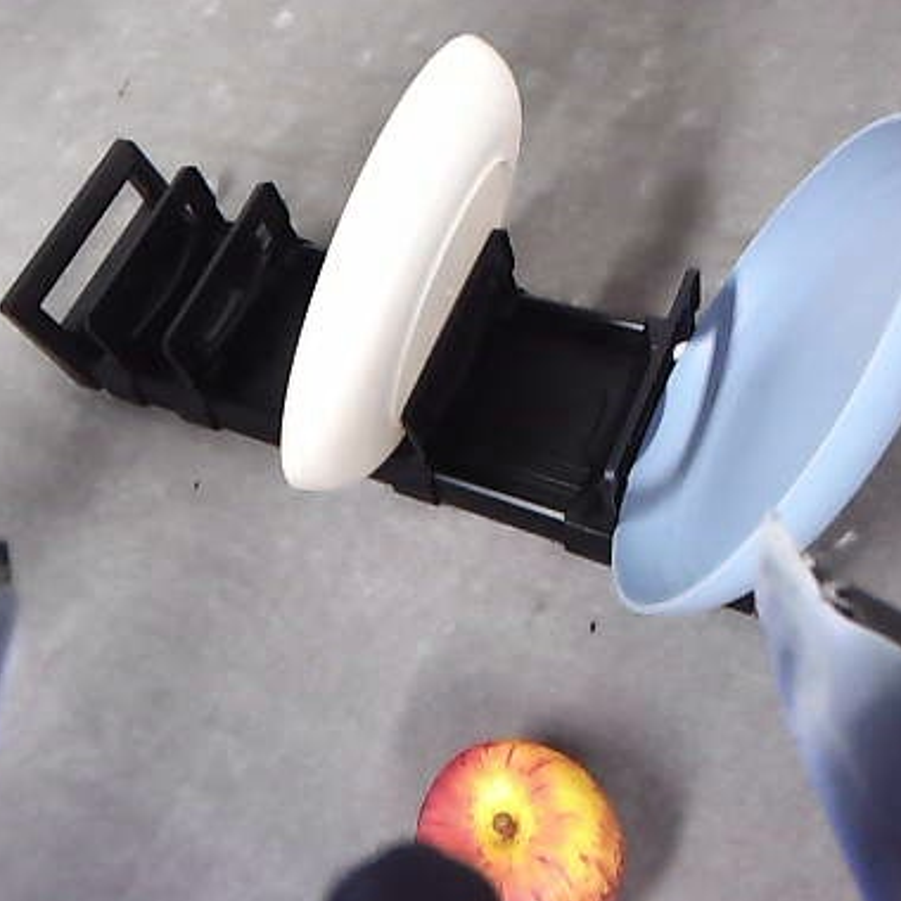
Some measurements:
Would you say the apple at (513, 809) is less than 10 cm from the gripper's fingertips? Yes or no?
No
